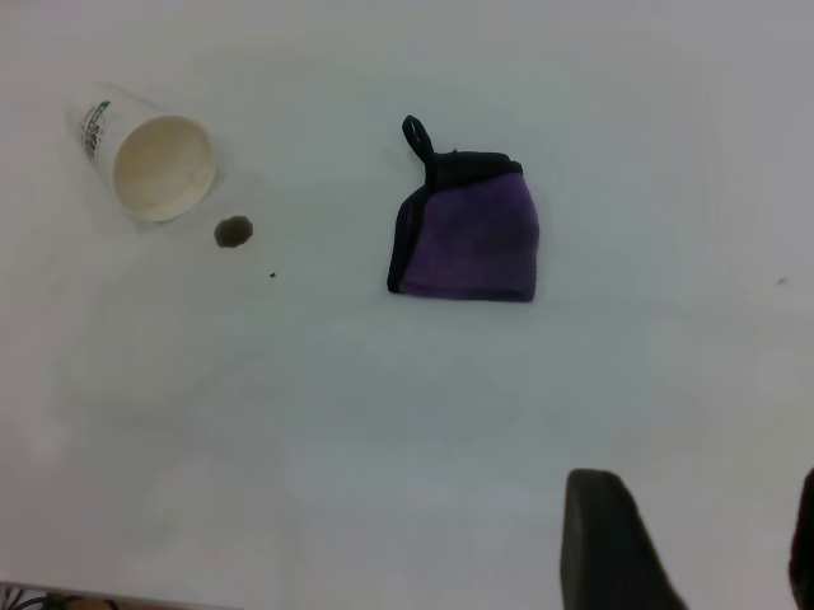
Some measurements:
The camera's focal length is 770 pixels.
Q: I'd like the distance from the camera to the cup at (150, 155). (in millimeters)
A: 631 mm
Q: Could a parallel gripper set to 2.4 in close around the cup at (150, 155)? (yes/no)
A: no
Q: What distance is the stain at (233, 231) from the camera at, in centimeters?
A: 61.6 cm
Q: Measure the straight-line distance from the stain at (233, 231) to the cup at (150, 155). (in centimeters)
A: 9.5 cm
